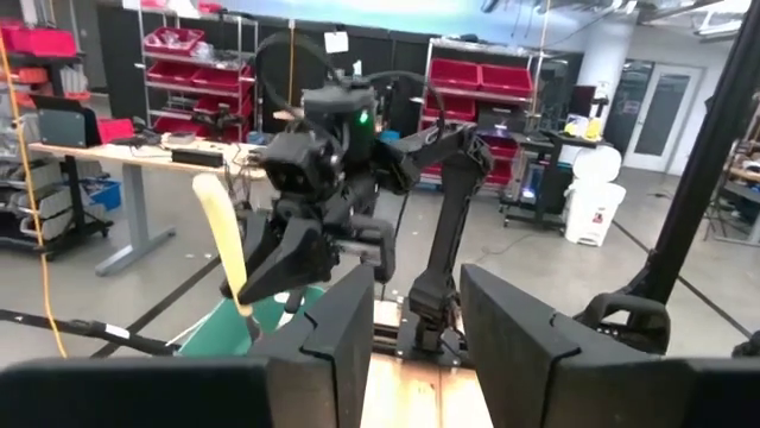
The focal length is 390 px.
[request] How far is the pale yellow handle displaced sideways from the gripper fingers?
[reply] 4.7 inches to the left.
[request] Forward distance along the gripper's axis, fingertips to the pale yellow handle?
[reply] 5.3 inches.
